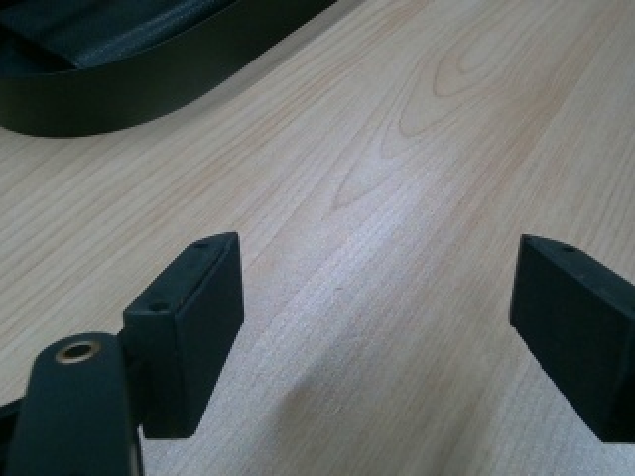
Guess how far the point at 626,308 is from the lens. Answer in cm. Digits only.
6.4

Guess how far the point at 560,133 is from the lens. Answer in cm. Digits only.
16.7

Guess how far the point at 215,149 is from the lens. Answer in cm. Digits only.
18.2

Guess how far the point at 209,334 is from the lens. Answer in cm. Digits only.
8.2

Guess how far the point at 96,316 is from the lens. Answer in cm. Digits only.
14.2

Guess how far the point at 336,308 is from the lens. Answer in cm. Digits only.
13.4

